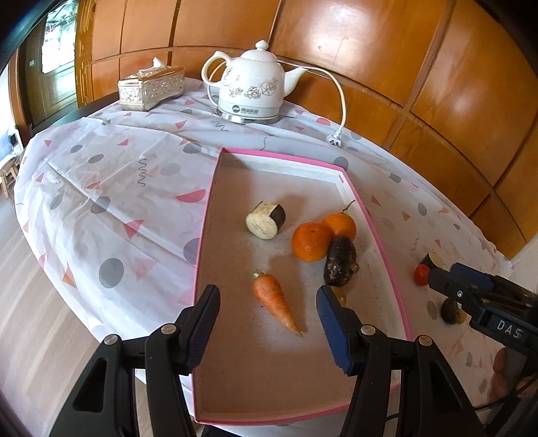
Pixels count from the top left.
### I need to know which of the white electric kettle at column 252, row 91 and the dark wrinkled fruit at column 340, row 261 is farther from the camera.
the white electric kettle

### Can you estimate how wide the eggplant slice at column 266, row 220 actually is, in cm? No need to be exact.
4 centimeters

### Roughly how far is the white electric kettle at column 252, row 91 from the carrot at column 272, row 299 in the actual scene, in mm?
382 millimeters

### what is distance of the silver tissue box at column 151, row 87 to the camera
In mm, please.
352 millimeters

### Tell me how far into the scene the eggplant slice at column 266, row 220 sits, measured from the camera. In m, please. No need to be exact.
0.19 meters

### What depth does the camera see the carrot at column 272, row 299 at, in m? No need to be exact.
0.16 meters

